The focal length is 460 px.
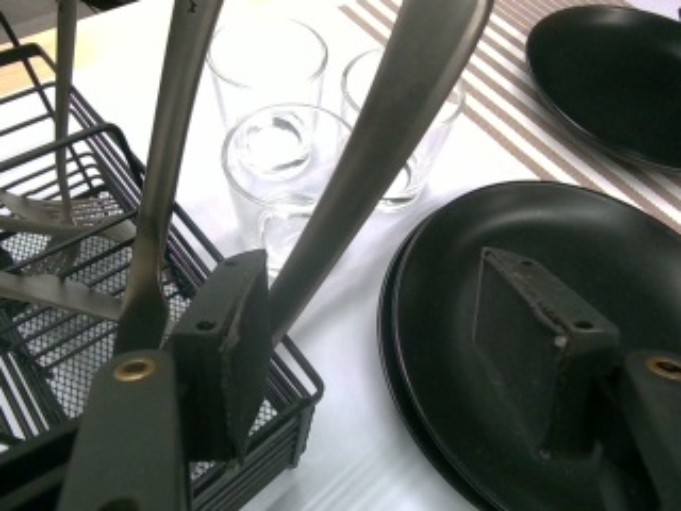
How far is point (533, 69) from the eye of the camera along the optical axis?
1.265 ft

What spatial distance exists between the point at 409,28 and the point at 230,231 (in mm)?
239

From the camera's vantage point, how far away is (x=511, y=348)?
0.09 meters

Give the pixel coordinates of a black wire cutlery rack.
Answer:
(7, 318)

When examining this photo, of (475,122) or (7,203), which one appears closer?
(7,203)

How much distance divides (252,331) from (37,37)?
479 millimetres

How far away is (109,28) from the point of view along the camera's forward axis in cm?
43.6

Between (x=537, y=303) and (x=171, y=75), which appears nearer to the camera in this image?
(x=537, y=303)

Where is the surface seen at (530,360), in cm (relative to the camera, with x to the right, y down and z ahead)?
(3.3, 1.8, 8.0)

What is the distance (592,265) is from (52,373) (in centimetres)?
32.2

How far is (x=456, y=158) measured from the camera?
36.2 cm

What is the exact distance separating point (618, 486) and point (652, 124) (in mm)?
422

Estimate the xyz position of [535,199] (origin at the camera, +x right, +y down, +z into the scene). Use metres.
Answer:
(0.129, -0.037, 0.308)

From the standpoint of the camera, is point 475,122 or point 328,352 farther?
point 475,122

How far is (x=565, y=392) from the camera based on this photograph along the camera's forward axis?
0.07 metres

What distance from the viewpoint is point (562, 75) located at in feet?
1.36

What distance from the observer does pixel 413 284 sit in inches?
10.51

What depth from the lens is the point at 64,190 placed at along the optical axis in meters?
0.22
